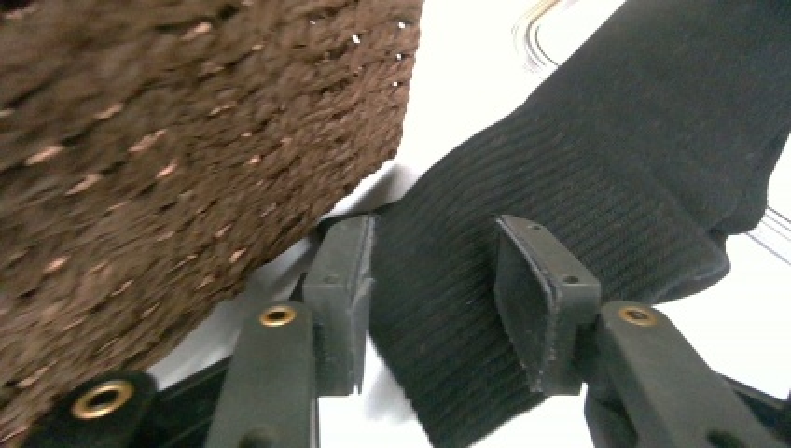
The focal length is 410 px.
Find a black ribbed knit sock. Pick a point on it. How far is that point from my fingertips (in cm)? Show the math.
Where the fingertips would meet: pixel (430, 250), depth: about 11.4 cm
Black ribbed knit sock: pixel (629, 159), depth: about 13.4 cm
Ahead = object depth - fingertip depth = 13.4 - 11.4 = 2.0 cm
Right of the fingertips: about 6.8 cm
Down from the fingertips: about -2.9 cm
Straight-line distance = sqrt(ahead^2 + right^2 + down^2) = sqrt(2.0^2 + 6.8^2 + (-2.9)^2) = 7.7 cm
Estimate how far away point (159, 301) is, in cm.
10.7
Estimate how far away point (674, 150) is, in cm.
14.3
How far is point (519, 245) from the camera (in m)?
0.086
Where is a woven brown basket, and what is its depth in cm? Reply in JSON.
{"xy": [202, 114], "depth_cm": 7.4}
